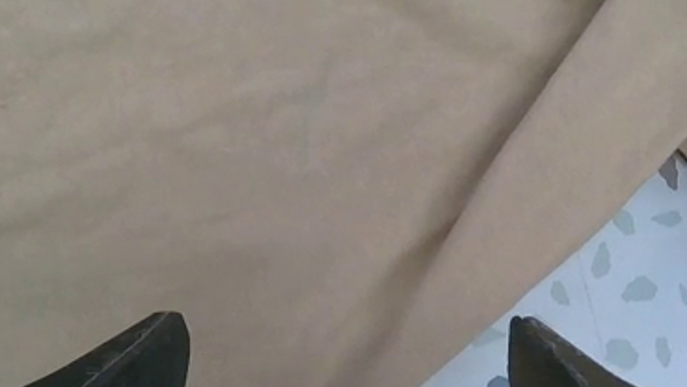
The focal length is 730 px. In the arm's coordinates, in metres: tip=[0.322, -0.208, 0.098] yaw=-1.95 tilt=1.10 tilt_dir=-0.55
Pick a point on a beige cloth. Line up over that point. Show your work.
Beige cloth: pixel (289, 54)
Spot straight below the gripper: (265, 350)
Offset right in the image ≈ 0.003 m
Offset up in the image ≈ 0.099 m
Image right, in the arm's axes = (cos(yaw), sin(yaw)) = (cos(-1.95), sin(-1.95)) = (-0.370, -0.929)
Image up, in the arm's axes = (-sin(yaw), cos(yaw)) = (0.929, -0.370)
Move = offset right × image right + offset up × image up = 0.003 × (-0.370, -0.929) + 0.099 × (0.929, -0.370) = (0.091, -0.039) m
Goal = tip + move = (0.322, -0.208) + (0.091, -0.039) = (0.413, -0.247) m
Distance to move = √(0.091² + (-0.039)²) = 0.099 m
Lined up before the move (within 0.02 m)? 0.099 ≥ 0.02, so no
